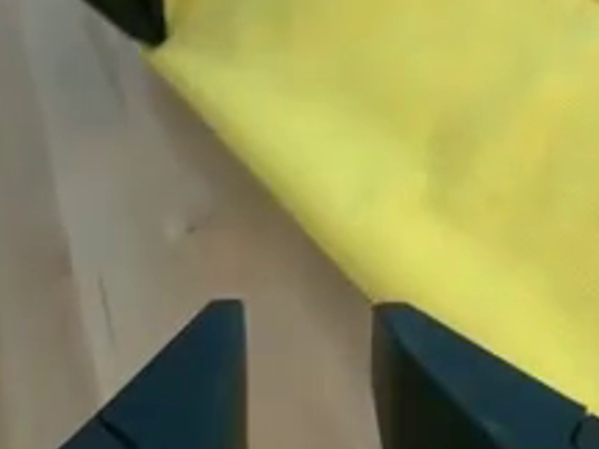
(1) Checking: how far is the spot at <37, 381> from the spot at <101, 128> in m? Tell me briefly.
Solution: approx 0.123 m
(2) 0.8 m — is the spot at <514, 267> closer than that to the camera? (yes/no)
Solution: Yes.
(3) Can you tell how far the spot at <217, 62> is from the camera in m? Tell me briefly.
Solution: Around 0.413 m.
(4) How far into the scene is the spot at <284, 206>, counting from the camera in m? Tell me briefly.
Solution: Depth: 0.368 m.
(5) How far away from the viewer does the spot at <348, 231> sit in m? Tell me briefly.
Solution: 0.349 m.
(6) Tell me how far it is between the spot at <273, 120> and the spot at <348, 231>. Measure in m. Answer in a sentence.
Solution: I get 0.067 m.
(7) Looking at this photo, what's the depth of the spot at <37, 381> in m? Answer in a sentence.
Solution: The spot at <37, 381> sits about 0.378 m away.
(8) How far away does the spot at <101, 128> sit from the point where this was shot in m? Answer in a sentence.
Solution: It's roughly 0.426 m from the lens.
